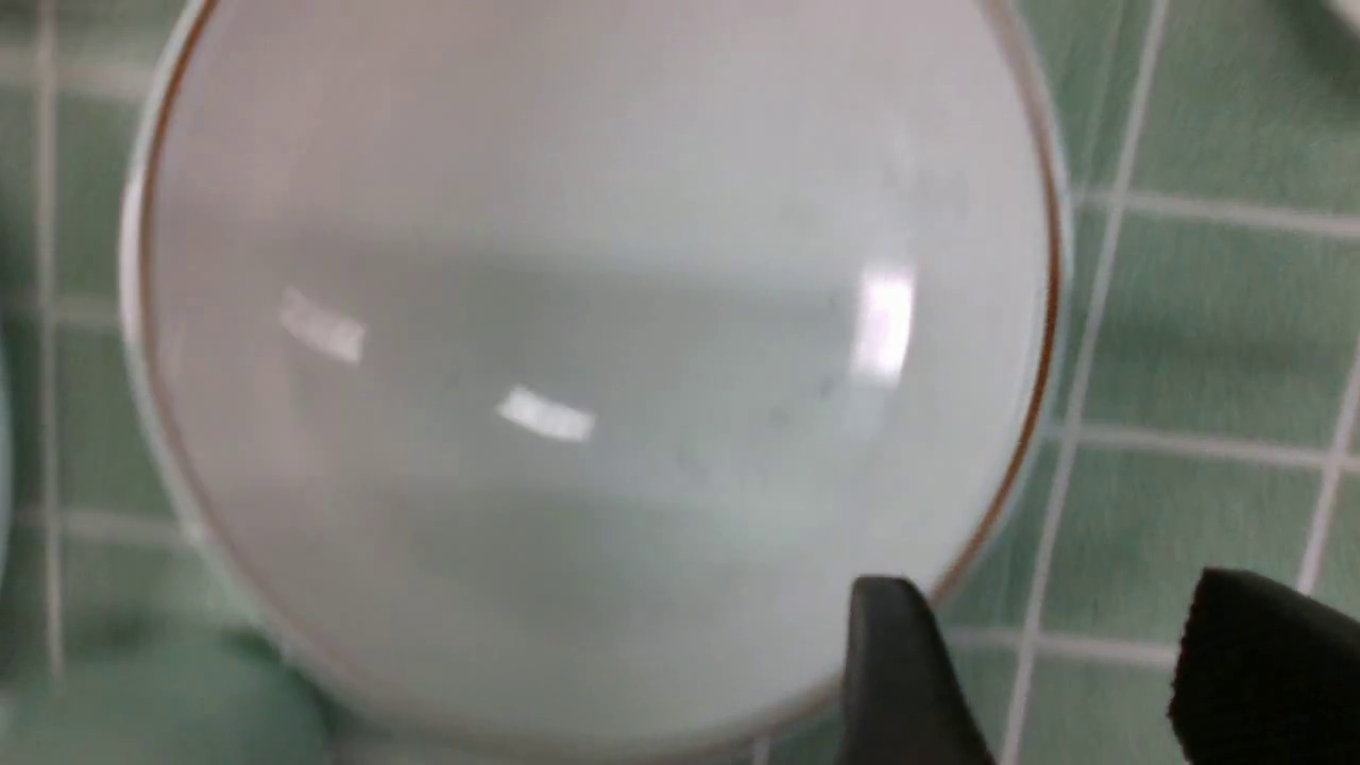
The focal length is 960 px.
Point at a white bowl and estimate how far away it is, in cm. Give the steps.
Position in the image: (592, 267)
Endpoints: (136, 380), (1047, 380)
Span in the image = 1047 - 136 = 911 px
Physical span: about 16.3 cm
Depth = focal length * physical span / span in the image = 960 * 16.3 / 911 = 17.2 cm
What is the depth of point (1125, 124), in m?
0.159
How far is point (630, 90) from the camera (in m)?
0.162
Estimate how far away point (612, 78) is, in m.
0.162
